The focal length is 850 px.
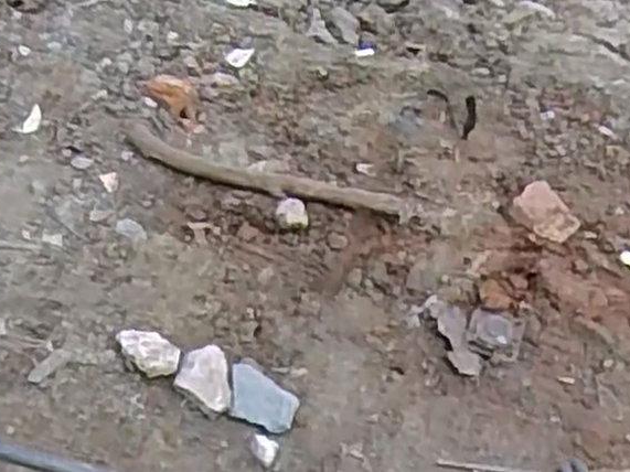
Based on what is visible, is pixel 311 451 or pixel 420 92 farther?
pixel 420 92

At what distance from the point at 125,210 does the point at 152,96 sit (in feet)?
0.40

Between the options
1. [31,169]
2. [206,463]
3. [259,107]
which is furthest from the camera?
[259,107]

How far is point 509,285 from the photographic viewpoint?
0.67 meters

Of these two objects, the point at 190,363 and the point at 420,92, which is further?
the point at 420,92

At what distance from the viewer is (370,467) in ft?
1.89

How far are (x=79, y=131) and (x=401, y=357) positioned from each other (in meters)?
0.33

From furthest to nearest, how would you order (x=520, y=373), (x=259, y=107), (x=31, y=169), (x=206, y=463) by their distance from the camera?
(x=259, y=107) > (x=31, y=169) > (x=520, y=373) > (x=206, y=463)

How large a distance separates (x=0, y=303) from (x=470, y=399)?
34.7 cm

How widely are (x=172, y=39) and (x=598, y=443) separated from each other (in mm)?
524

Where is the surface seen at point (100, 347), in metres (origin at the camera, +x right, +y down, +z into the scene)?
(-0.151, 0.079, 0.593)

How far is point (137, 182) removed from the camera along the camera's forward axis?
0.69 m

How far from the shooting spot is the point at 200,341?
2.037 feet

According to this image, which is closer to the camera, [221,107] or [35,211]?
[35,211]

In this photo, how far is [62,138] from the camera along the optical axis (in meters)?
0.72

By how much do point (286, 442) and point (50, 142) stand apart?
0.33 meters

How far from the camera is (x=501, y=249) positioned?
687 mm

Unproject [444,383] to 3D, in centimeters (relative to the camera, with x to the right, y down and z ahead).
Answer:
(9.4, 10.8, 62.5)

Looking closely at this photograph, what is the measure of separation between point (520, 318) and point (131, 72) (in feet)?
1.33

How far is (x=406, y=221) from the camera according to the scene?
2.251 ft

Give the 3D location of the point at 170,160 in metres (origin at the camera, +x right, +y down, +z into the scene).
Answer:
(-0.121, -0.063, 0.705)

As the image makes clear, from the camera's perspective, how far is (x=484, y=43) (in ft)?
2.86

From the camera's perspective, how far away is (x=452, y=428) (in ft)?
1.98
